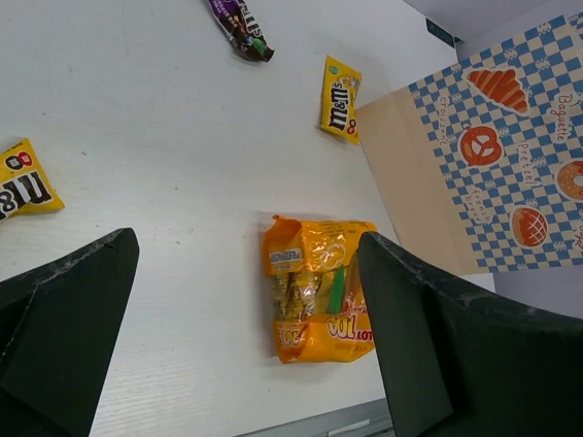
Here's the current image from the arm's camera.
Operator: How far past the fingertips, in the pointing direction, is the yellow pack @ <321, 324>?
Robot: 3 in from the fingertips.
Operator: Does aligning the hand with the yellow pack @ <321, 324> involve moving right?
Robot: Yes.
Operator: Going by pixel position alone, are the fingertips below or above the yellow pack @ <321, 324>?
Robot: In the photo, the fingertips are above the yellow pack @ <321, 324>.
